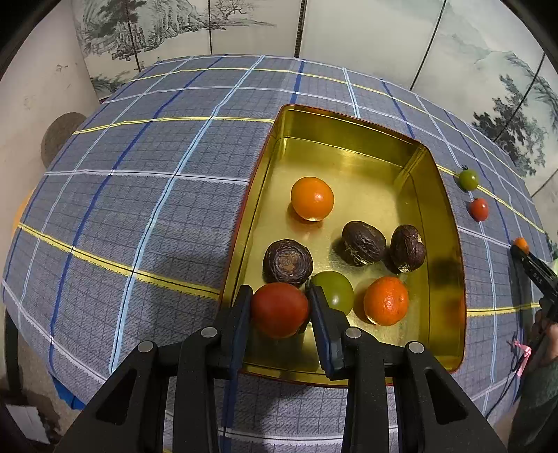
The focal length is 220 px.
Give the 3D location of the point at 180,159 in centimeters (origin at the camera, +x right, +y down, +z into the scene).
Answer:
(-11.2, -8.6, 21.3)

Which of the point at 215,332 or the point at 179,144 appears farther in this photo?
the point at 179,144

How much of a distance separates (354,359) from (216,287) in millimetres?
119

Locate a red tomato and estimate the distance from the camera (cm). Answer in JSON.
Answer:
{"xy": [280, 309], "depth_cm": 9.7}

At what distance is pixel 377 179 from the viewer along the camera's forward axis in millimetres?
219

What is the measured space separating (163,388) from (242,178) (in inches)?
7.37

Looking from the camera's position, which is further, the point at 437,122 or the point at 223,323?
the point at 437,122

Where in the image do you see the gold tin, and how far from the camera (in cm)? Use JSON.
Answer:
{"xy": [348, 125], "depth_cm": 20.3}

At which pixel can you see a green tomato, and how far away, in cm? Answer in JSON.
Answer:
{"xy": [336, 291], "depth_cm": 12.9}

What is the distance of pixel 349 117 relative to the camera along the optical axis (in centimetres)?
19.4

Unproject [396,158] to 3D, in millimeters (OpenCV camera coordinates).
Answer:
(144, -96, 223)

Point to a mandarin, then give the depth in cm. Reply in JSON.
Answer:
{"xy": [386, 301], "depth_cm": 13.1}

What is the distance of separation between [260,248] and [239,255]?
3.3cm

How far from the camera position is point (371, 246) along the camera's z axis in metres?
0.147

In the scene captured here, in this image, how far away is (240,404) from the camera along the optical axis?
117 millimetres

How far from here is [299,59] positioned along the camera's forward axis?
0.400 metres

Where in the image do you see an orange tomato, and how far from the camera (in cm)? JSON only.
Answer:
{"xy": [312, 198], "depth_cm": 16.4}

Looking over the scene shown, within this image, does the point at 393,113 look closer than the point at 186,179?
No

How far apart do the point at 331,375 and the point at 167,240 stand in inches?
6.47

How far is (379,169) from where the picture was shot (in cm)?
22.6

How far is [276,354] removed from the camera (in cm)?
13.7

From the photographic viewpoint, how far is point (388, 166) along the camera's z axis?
0.231 metres
